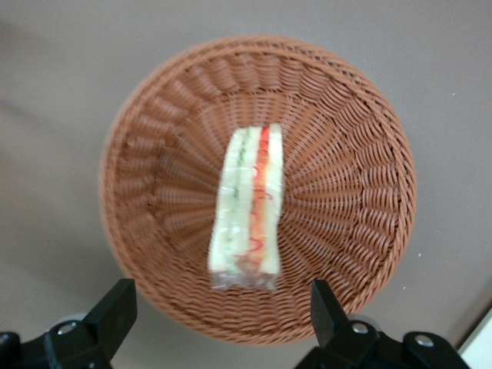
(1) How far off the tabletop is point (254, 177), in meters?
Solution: 0.090 m.
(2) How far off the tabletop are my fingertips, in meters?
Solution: 0.167 m.
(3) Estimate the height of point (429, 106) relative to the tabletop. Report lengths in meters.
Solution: 0.000 m.
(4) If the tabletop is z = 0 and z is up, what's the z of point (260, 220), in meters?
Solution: 0.104 m.
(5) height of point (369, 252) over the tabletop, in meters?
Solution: 0.038 m.
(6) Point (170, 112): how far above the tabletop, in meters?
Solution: 0.036 m.
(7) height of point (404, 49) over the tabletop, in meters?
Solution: 0.000 m.
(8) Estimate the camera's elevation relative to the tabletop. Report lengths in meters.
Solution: 0.315 m.
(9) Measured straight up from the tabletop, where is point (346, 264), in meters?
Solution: 0.027 m.
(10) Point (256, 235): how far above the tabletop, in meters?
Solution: 0.109 m.
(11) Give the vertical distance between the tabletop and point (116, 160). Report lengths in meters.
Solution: 0.057 m.
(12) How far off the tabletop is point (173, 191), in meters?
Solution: 0.016 m.
